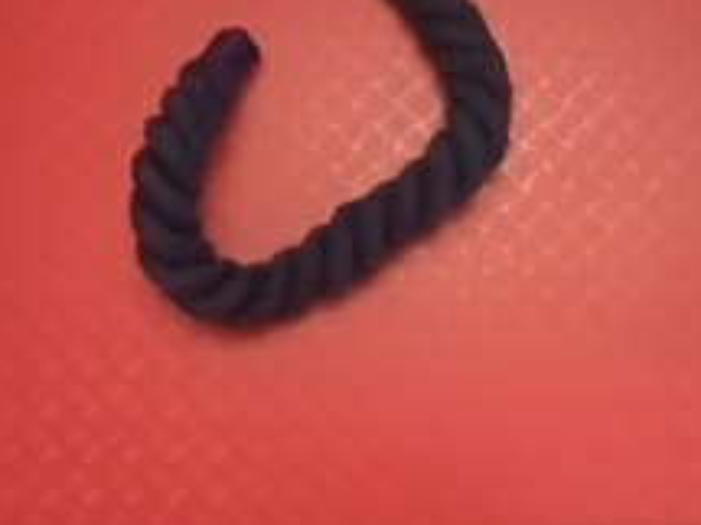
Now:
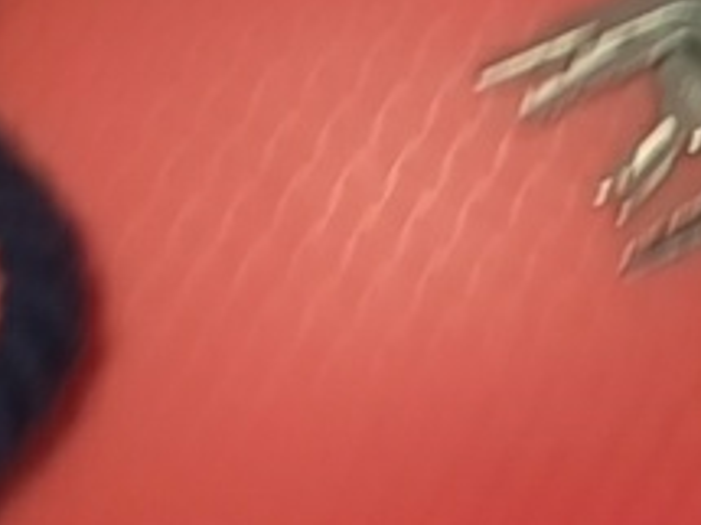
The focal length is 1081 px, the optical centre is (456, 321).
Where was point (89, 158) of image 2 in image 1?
[519, 30]
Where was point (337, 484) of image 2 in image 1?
[649, 305]
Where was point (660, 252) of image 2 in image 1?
out of view
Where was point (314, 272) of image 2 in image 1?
[665, 151]
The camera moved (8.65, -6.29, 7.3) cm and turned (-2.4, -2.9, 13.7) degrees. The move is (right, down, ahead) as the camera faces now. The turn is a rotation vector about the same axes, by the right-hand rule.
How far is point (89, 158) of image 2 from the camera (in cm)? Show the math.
Same point in image 1: (519, 30)
Lens distortion: small
Without the rotation = (519, 30) rotated by (2.4, 2.9, -13.7) degrees = (497, -33)
Disparity in x = 497 − 89 = 408 px
Pixels from centre = 497 − 456 = 41 px
Depth = (focal length × move right − pixels from centre × move ahead) / disparity = (1081 × 8.65 − 41 × 7.3) / 408 = (9350.65 − 299.3) / 408 = 9051.35 / 408 = 22.2 cm
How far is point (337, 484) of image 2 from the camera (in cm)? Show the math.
Same point in image 1: (649, 305)
Lens distortion: small
Without the rotation = (649, 305) rotated by (2.4, 2.9, -13.7) degrees = (691, 207)
Disparity in x = 691 − 337 = 354 px
Pixels from centre = 691 − 456 = 235 px
Depth = (focal length × move right − pixels from centre × move ahead) / disparity = (1081 × 8.65 − 235 × 7.3) / 354 = (9350.65 − 1715.5) / 354 = 7635.15 / 354 = 21.6 cm
